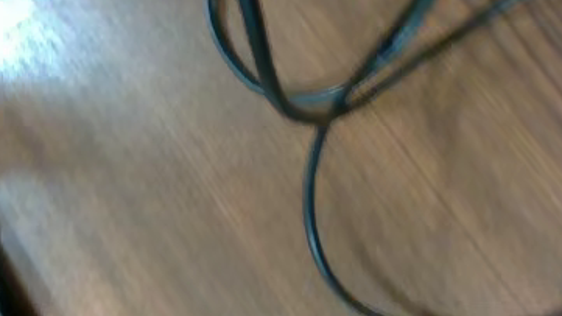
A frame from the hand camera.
Question: How far from the camera would you say pixel (150, 147) is? No need to be exact.
Answer: 0.32m.

Question: Please tell me the depth of pixel (115, 81) as seen from the camera. No need to be exact.
Answer: 0.33m.

Question: Compute the depth of pixel (351, 8) in camera coordinates. No need to be exact.
Answer: 0.30m.

Question: Calculate the distance from pixel (150, 147) to pixel (115, 81). No need to be exact.
Answer: 0.05m.

Question: Please tell me the depth of pixel (315, 181) as seen from the camera. No need to be exact.
Answer: 0.29m.

